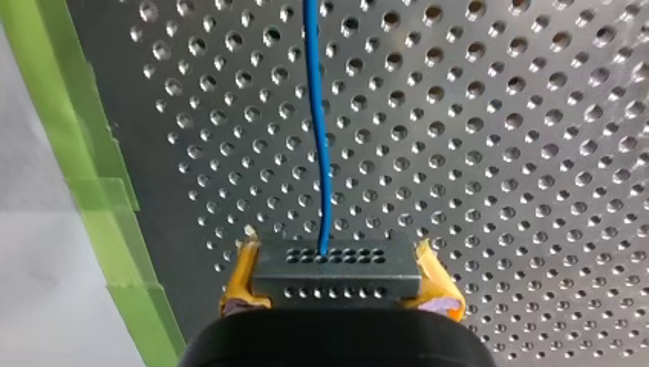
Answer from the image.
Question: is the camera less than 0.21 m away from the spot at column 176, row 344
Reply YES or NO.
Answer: NO

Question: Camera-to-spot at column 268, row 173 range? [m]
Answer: 0.281 m

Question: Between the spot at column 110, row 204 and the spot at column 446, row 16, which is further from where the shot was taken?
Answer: the spot at column 110, row 204

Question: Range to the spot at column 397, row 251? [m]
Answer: 0.121 m

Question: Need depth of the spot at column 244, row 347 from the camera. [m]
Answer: 0.076 m

